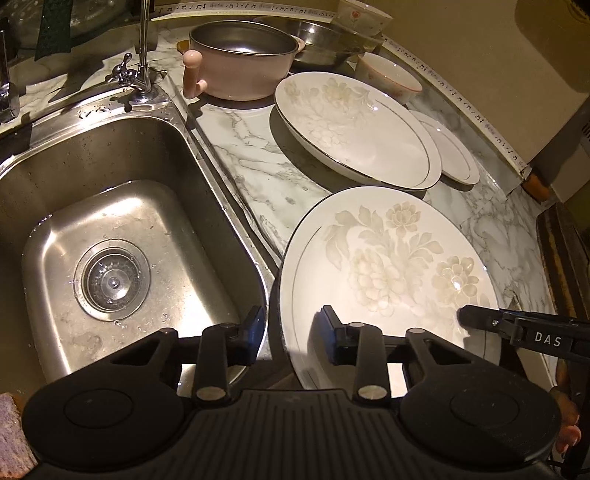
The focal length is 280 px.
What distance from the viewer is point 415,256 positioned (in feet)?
0.77

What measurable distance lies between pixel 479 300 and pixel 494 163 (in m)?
0.33

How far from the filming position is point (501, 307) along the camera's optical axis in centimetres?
25.6

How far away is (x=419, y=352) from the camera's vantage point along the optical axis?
76 mm

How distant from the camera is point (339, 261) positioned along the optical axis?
20.8 cm

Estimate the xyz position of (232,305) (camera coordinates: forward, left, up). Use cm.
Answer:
(32.3, 7.1, -7.3)

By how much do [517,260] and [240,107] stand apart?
44.4 cm

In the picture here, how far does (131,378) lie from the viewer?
0.06 meters

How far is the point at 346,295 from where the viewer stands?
199 mm

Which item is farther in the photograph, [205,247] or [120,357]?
[205,247]

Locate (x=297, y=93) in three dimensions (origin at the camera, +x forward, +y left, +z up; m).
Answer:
(0.291, -0.007, 0.178)

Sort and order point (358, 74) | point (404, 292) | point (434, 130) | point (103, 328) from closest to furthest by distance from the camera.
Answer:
point (404, 292) → point (103, 328) → point (358, 74) → point (434, 130)

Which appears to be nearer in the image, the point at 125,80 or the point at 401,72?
the point at 125,80

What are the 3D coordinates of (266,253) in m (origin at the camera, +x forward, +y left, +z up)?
(0.218, 0.020, -0.007)

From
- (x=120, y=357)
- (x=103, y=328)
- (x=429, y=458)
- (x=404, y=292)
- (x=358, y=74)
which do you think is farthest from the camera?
(x=358, y=74)

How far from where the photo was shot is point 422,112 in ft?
1.45

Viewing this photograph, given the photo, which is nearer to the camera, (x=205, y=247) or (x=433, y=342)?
(x=433, y=342)

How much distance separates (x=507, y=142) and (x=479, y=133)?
0.196 ft

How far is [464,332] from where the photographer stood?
205mm

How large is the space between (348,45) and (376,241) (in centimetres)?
40.2

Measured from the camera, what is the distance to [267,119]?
288 mm

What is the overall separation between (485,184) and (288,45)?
391 mm
